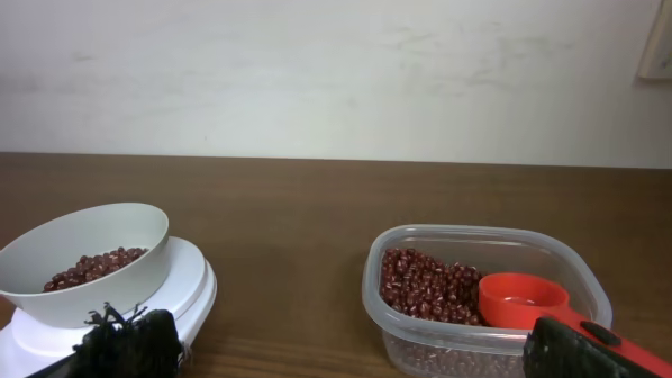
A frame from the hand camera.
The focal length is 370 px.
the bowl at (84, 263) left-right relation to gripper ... left
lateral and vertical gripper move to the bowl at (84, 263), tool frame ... left: 24.3 centimetres and down: 11.5 centimetres
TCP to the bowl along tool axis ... 19.5 centimetres
